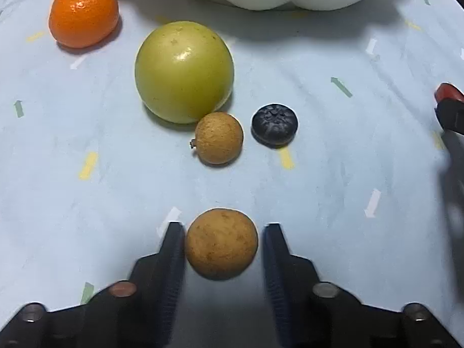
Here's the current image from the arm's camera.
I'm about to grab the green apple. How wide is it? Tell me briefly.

The estimated width of the green apple is 1.8in.

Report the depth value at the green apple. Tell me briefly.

The distance from the camera to the green apple is 5.0in.

